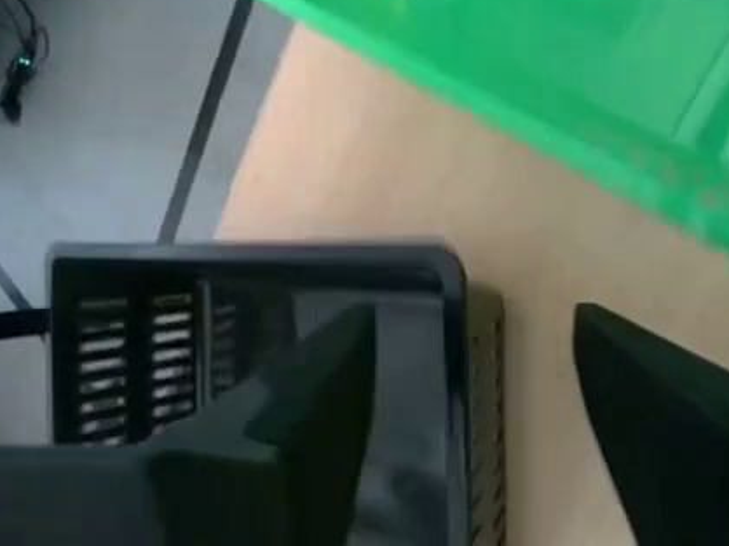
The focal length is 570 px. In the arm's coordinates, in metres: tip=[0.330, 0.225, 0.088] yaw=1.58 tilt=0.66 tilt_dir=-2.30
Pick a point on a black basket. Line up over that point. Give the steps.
Black basket: at (173, 337)
Spot straight below the gripper: (563, 318)
Offset right in the picture ≈ -0.183 m
Offset up in the picture ≈ -0.014 m
Picture right, in the arm's axes = (cos(yaw), sin(yaw)) = (cos(1.58), sin(1.58)) = (-0.009, 1.000)
Picture up, in the arm's axes = (-sin(yaw), cos(yaw)) = (-1.000, -0.009)
Move = offset right × picture right + offset up × picture up = -0.183 × (-0.009, 1.000) + (-0.014) × (-1.000, -0.009) = (0.016, -0.183) m
Goal = tip + move = (0.330, 0.225) + (0.016, -0.183) = (0.346, 0.042) m
Length of the move = √(0.016² + (-0.183)²) = 0.184 m
Lined up before the move (within 0.02 m)? 0.184 ≥ 0.02, so no
